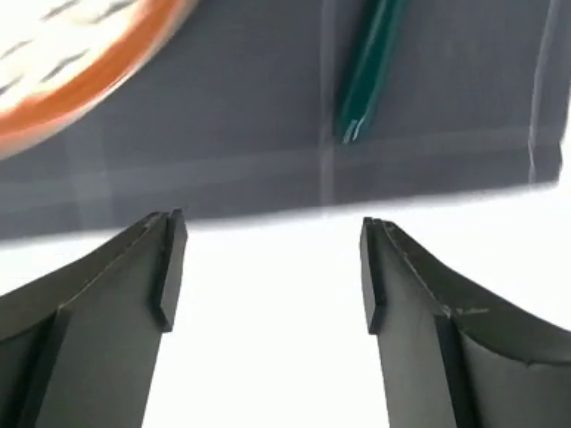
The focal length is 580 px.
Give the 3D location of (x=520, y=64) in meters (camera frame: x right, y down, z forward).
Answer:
(0.100, -0.064, 0.241)

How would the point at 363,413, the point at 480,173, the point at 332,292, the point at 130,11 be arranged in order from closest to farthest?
the point at 130,11 < the point at 480,173 < the point at 332,292 < the point at 363,413

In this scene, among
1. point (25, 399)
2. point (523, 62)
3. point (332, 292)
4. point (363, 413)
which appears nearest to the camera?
point (25, 399)

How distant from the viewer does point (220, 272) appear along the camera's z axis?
0.270m

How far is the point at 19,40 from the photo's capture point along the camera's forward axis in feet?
0.610

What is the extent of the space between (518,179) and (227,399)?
0.185 meters

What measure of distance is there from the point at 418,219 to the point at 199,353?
0.126 meters

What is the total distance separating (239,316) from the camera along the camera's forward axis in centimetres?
28.7

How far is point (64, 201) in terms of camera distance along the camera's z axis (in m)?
0.234

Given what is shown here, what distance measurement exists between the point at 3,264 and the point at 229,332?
0.353 feet

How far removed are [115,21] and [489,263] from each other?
22.0 cm

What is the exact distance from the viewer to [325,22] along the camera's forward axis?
218 millimetres

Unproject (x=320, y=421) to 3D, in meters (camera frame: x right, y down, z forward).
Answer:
(0.020, 0.117, 0.338)

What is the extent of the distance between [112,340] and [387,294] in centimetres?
5.5

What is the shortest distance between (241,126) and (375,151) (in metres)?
0.060

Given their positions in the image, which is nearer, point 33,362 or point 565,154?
point 33,362

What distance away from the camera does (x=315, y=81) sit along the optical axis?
0.229m

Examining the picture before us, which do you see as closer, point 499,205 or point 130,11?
point 130,11

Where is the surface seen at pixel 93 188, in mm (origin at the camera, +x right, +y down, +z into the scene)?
(-77, -11, 234)

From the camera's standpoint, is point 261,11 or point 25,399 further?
point 261,11

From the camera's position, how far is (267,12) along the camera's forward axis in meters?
0.212

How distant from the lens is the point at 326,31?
0.219 meters

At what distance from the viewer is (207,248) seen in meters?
0.263
